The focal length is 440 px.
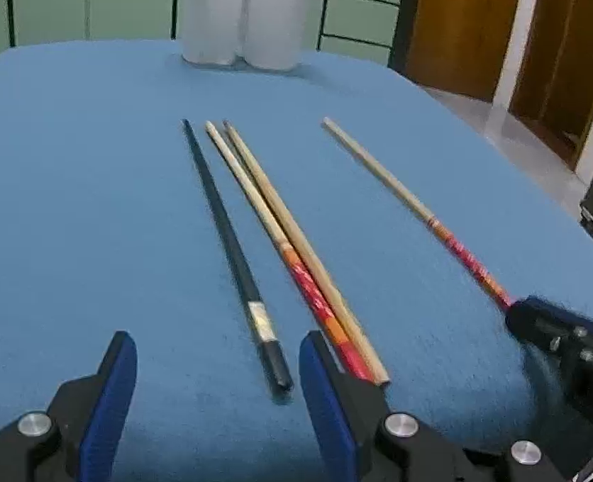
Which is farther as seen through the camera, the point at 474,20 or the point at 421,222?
the point at 474,20

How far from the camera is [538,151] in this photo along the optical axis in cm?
216.8

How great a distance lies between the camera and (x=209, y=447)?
129 millimetres

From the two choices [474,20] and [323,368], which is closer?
[323,368]

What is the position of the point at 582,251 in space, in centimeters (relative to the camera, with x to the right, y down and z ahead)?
(22.5, 0.8, 28.7)

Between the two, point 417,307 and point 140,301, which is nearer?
point 140,301

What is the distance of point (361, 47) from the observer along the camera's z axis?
205.6 cm

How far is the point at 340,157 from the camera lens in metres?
0.32

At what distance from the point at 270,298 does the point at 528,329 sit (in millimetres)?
129

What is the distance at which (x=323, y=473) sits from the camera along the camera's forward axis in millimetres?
133

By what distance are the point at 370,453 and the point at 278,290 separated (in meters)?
0.12

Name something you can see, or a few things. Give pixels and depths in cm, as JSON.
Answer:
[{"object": "blue tablecloth", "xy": [3, 213], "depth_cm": 20.0}, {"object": "white two-compartment holder", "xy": [245, 15], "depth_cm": 45.5}, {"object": "black chopstick", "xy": [230, 256], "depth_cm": 20.3}]

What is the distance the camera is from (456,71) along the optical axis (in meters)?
2.69

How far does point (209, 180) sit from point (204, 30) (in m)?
0.29

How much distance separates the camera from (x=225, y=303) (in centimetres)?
18.2

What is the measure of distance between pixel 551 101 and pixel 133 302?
3.26m

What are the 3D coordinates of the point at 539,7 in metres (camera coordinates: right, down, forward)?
(1.690, -1.500, 2.262)

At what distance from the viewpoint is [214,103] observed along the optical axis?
1.221 feet
